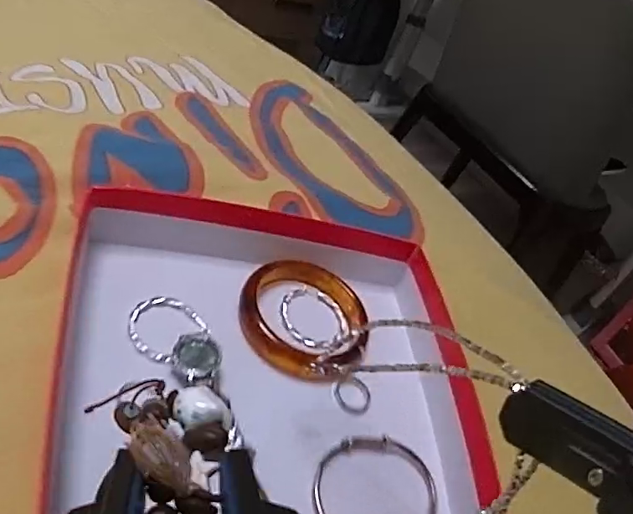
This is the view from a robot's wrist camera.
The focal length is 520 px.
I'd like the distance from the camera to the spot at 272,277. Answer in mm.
294

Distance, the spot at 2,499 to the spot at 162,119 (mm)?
294

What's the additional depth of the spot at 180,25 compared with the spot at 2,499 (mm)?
415

